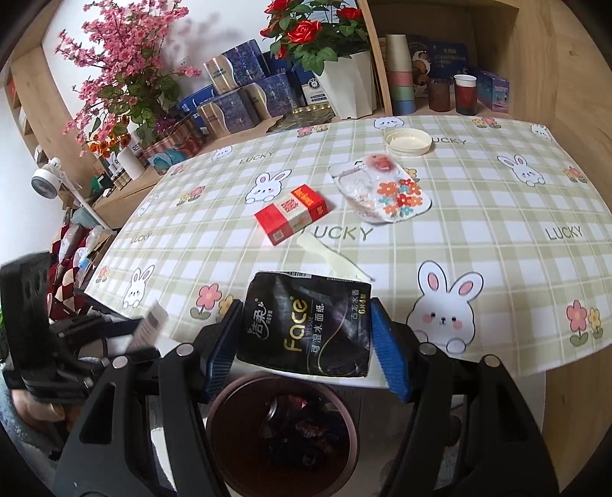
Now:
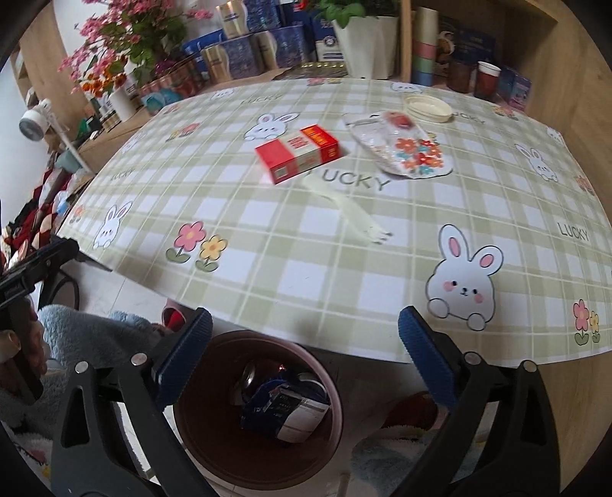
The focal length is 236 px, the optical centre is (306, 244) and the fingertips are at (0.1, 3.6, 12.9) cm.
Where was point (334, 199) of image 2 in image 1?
[324, 255]
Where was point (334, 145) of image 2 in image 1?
[321, 204]
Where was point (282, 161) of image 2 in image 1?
[277, 225]
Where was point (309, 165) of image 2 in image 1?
[301, 225]
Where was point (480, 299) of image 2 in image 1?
[460, 325]
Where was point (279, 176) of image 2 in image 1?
[277, 238]
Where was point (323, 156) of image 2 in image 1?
[312, 215]
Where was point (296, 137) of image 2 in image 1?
[288, 200]
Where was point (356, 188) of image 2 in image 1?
[343, 241]
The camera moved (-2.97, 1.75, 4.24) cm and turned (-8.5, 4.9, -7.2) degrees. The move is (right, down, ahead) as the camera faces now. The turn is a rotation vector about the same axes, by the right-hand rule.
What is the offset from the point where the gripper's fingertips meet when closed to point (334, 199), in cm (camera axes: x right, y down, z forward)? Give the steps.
Match in image 1: (324, 255)
Lens distortion: small
Corrected for the turn = (324, 255) rotated by (8.5, -4.9, 7.2) degrees = (305, 221)
Shift in x = 305 - 334 = -29 px
Pixels from centre = 305 - 306 = -1 px
Depth = (focal length · move right - pixels from centre · move ahead) / shift = (236 · (-2.97) - (-1) · 4.24) / (-29) = (-700.92 - (-4.24)) / (-29) = -696.68 / (-29) = 24.0 cm
Right of the camera = (x - centre x) · depth / focal length = (334 - 306) · 24.0 / 236 = 2.8 cm
Down from the camera = (y - centre y) · depth / focal length = (199 - 244) · 24.0 / 236 = -4.6 cm
From the fingertips = (right, down, depth) - fingertips = (2.8, -4.6, 24.0) - (0.1, 3.6, 12.9) = (2.7, -8.2, 11.1) cm
Between the fingers? no
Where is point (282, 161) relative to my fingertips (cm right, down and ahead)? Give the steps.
Match in image 1: (277, 225)
Lens distortion: too large to triangulate
Depth by eye ≈ 24.6 cm
Right of the camera ≈ -2.7 cm
Down from the camera ≈ -9.1 cm
From the fingertips = (right, down, depth) - fingertips = (-2.7, -9.1, 24.6) - (0.1, 3.6, 12.9) = (-2.8, -12.7, 11.7) cm
Between the fingers? no
